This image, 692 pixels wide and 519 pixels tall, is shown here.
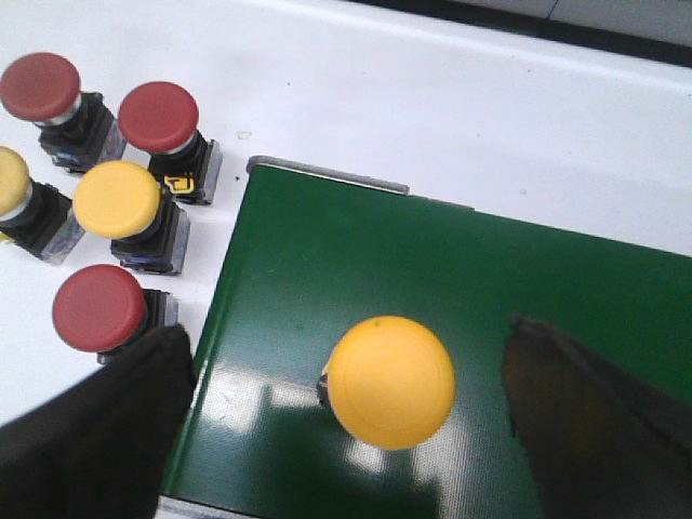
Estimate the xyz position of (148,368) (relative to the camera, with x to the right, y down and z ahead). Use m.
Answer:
(-0.035, 0.023, 0.094)

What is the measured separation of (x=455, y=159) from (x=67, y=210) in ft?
0.748

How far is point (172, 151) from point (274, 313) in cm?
9.7

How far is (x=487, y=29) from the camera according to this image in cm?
36.9

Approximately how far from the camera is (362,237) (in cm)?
24.7

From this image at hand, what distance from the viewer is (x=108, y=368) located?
0.297ft

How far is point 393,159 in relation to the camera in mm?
335

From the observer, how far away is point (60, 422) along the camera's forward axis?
7.3 cm

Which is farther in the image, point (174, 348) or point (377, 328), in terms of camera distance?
point (377, 328)

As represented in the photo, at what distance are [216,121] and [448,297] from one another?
19.1 cm

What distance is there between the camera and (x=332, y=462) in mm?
216

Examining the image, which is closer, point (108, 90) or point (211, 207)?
point (211, 207)

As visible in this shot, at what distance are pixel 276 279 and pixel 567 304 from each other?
13.2 centimetres

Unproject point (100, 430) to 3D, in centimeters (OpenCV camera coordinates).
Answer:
(-3.5, 2.8, 7.6)

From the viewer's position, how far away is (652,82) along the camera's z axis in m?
0.359

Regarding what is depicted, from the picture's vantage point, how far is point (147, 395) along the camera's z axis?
92mm

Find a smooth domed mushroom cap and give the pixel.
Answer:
(389, 381)

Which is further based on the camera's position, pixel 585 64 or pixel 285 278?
pixel 585 64
